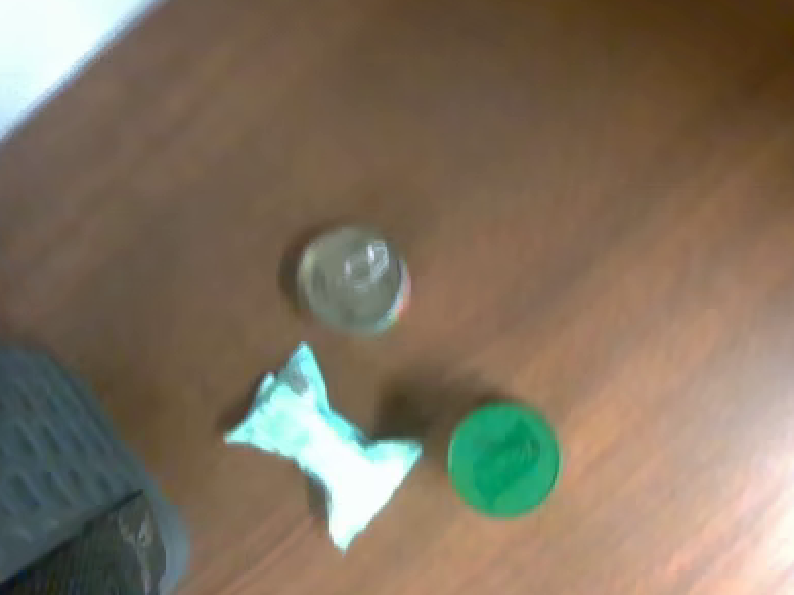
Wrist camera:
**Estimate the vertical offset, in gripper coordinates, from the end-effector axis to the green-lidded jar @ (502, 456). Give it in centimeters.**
The gripper should go 18.4 cm down.

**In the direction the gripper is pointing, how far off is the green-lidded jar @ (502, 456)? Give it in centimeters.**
I'd say 24.0 cm.

